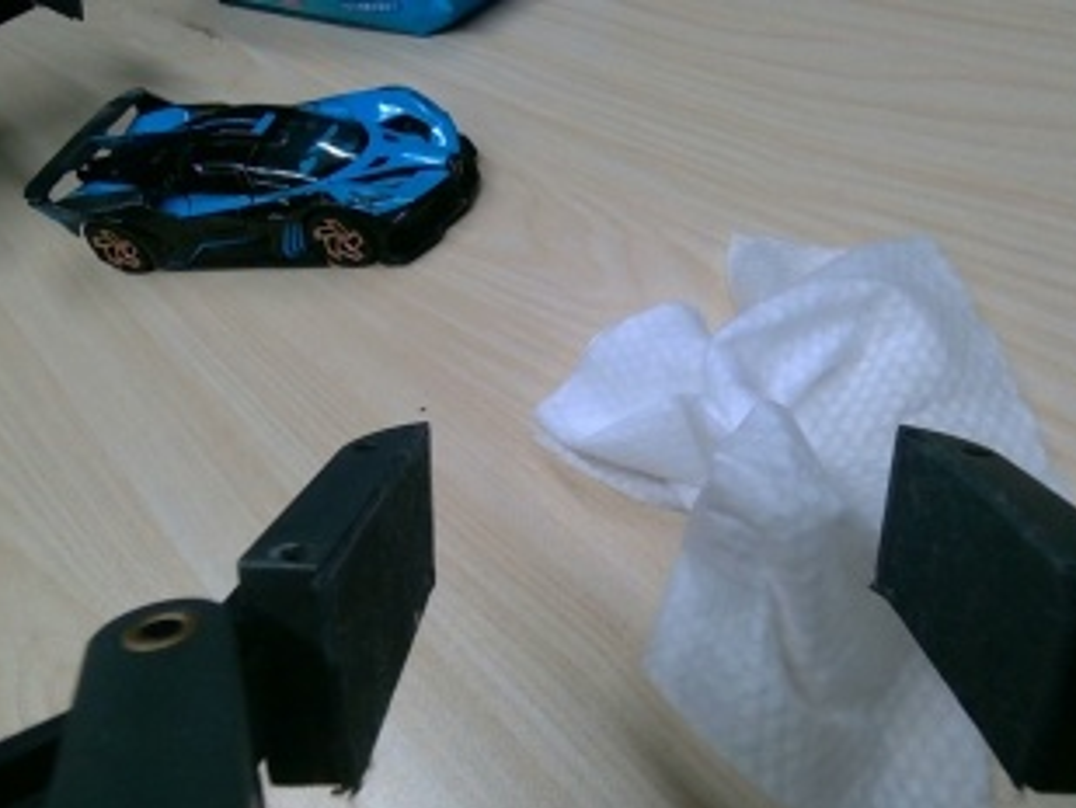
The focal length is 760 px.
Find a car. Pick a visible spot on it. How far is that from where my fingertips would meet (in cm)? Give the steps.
Where the fingertips would meet: at (644, 462), depth ≈ 11.2 cm
Car: at (332, 182), depth ≈ 23.4 cm
Ahead = object depth − fingertip depth = 23.4 − 11.2 = 12.2 cm
Right of the fingertips ≈ -8.7 cm
Down from the fingertips ≈ -7.9 cm
Distance = √(ahead² + right² + down²) = √(12.2² + (-8.7)² + (-7.9)²) = 16.9 cm
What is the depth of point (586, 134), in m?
0.27
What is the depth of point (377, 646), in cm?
7.8
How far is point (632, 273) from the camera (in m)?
0.21
